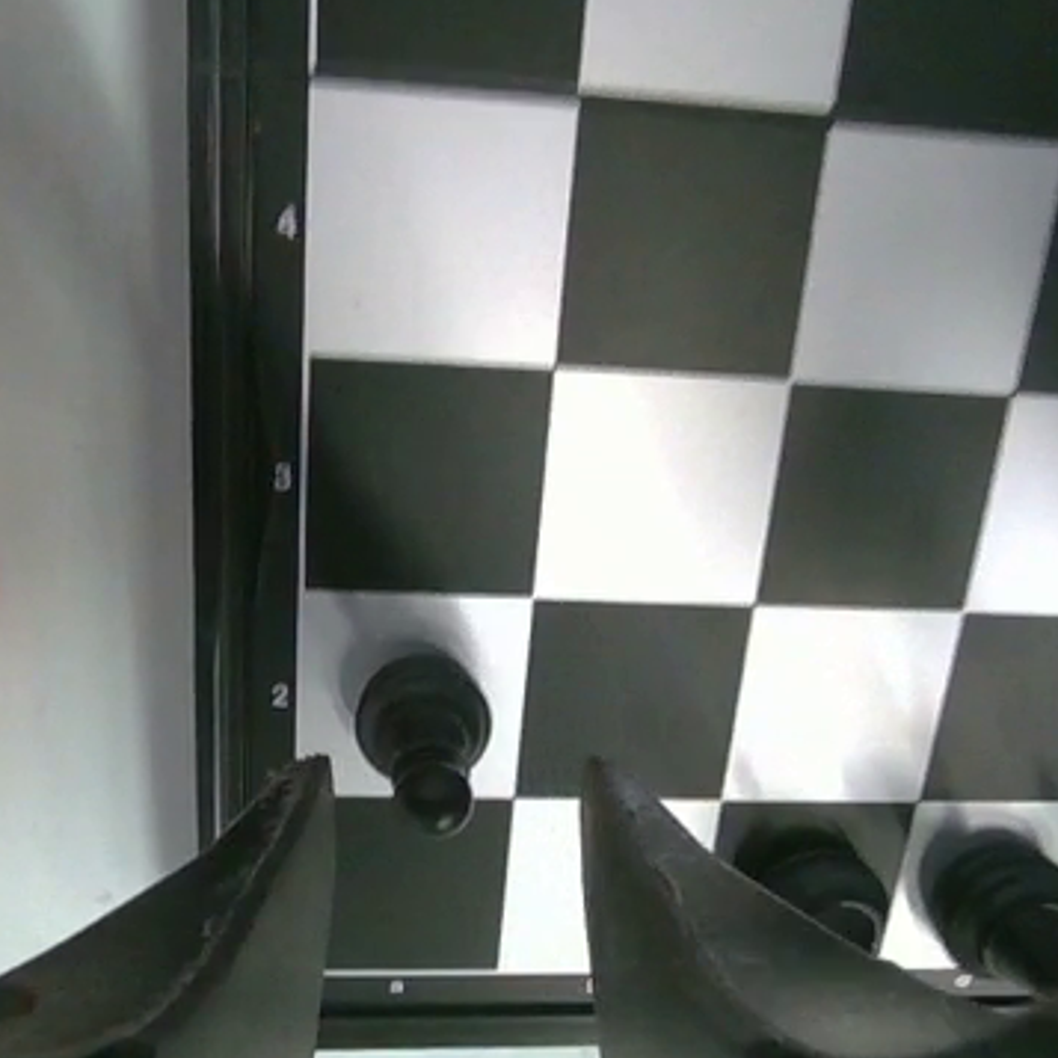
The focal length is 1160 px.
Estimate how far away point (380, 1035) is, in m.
0.206
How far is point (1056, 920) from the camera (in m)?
0.192
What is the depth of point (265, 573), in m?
0.173
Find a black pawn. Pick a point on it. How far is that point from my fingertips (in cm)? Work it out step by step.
Where the fingertips would meet: at (455, 757), depth ≈ 14.9 cm
Black pawn: at (422, 715), depth ≈ 17.4 cm
Forward = object depth - fingertip depth = 17.4 - 14.9 = 2.5 cm
Right of the fingertips ≈ -0.5 cm
Down from the fingertips ≈ -0.3 cm
Distance = √(forward² + right² + down²) = √(2.5² + (-0.5)² + (-0.3)²) = 2.6 cm
